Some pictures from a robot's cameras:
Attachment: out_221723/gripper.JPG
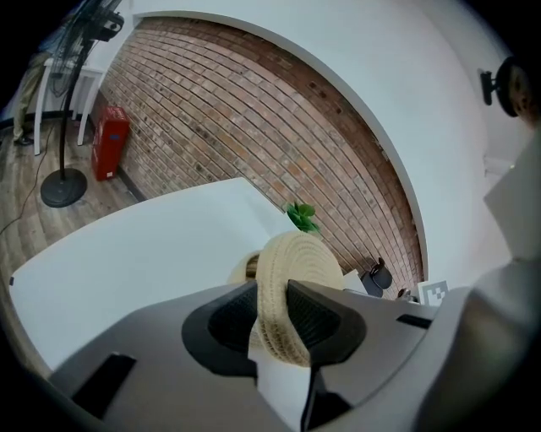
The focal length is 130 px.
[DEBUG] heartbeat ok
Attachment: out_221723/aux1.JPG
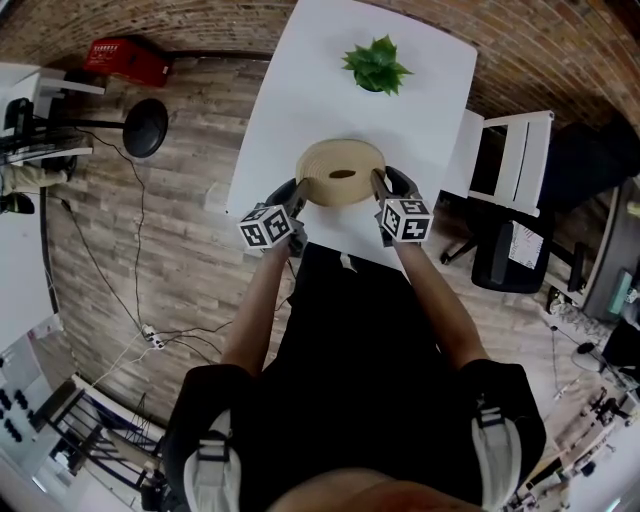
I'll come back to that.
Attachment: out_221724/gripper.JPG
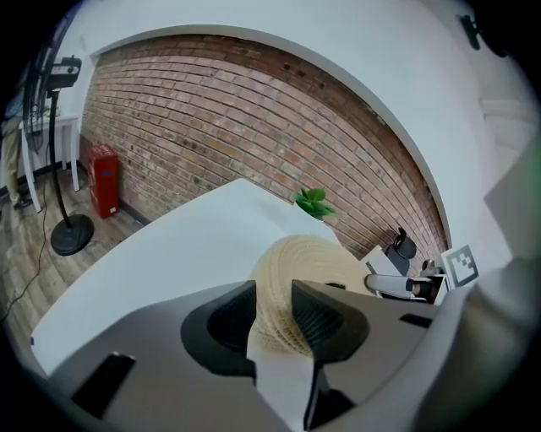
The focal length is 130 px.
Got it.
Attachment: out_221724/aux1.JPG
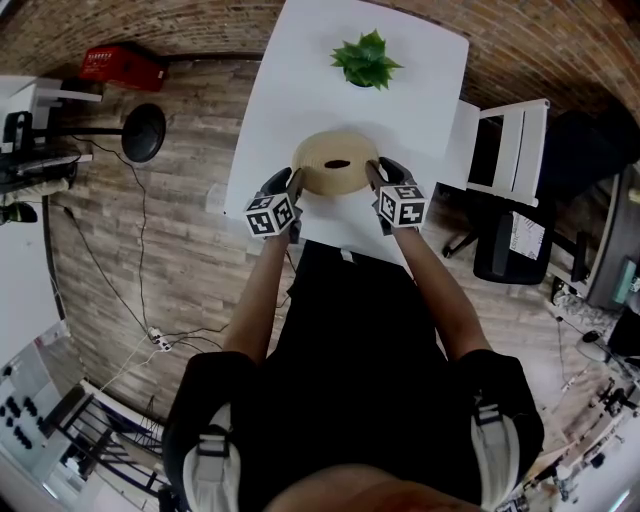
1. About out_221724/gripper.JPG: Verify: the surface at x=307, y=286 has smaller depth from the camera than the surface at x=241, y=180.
Yes.
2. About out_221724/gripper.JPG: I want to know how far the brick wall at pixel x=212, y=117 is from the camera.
52.4cm.
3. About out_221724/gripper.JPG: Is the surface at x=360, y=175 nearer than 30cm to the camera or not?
No.
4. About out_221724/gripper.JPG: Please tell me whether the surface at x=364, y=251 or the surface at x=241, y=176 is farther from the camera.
The surface at x=364, y=251.
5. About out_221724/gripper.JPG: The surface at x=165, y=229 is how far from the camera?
19.1cm.
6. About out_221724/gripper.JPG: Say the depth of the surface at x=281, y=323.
8.8cm.
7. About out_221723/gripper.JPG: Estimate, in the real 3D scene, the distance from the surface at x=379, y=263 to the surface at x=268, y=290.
109.2cm.
